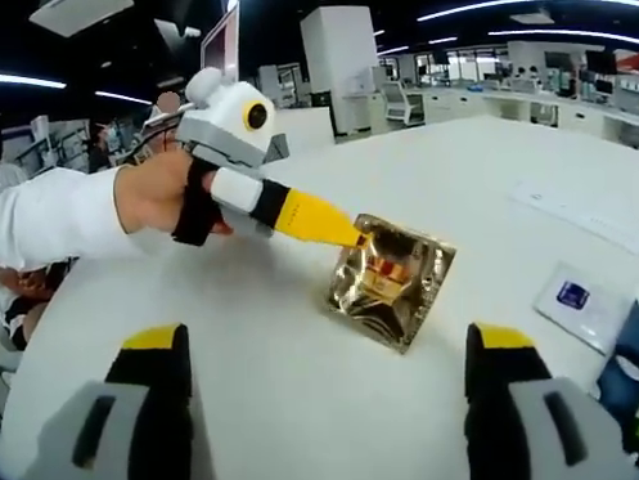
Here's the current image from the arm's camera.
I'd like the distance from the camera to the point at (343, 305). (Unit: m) From where the picture was taken, the point at (343, 305) is about 0.15 meters away.
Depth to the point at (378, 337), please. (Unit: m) The distance between the lens and the point at (378, 337) is 0.14 meters.
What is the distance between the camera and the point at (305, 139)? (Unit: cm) The depth of the point at (305, 139) is 188 centimeters.
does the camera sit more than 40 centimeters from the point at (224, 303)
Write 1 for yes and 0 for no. 0
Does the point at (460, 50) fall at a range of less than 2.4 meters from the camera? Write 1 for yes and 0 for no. 0
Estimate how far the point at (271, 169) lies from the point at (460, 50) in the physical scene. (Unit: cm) The real-world distance between the point at (460, 50) and the point at (271, 169) is approximately 519 centimeters.
